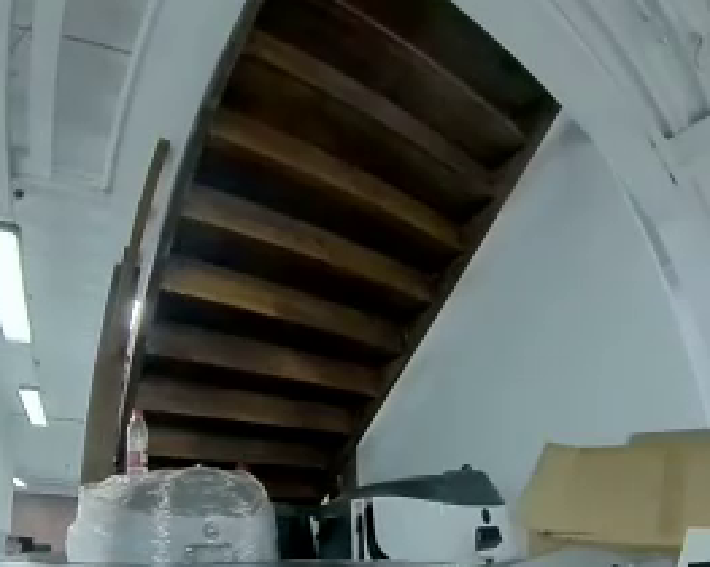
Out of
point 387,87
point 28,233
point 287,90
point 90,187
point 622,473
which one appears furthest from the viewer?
point 28,233

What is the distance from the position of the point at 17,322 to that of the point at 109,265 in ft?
2.39

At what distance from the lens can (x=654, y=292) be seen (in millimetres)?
1266

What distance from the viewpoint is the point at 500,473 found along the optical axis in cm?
146.7

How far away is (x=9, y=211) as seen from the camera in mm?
1646

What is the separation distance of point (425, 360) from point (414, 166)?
2.960ft

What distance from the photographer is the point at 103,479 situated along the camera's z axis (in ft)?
4.51

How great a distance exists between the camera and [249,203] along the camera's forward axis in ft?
5.03

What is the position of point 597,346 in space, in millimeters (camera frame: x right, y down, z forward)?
(879, 183, 1355)

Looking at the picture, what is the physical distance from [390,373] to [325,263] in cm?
71.0

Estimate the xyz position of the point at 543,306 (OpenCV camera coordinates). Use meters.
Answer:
(0.755, 0.062, 1.585)

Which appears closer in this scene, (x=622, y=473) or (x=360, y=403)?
(x=622, y=473)

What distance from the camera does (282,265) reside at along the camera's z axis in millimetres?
1662

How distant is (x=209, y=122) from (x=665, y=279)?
1590mm

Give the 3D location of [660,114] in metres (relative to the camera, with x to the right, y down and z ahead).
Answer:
(1.487, -0.947, 1.847)

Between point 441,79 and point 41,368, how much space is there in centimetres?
379.7

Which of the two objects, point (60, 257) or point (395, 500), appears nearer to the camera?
point (395, 500)

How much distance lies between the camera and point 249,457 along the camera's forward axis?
187.9 cm

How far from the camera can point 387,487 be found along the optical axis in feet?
4.00

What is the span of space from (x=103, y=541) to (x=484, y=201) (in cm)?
188.3

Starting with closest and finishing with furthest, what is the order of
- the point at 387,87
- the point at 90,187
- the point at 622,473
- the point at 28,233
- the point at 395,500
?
the point at 622,473 → the point at 395,500 → the point at 387,87 → the point at 90,187 → the point at 28,233

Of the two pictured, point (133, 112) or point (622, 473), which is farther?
point (133, 112)

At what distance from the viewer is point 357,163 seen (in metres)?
1.65
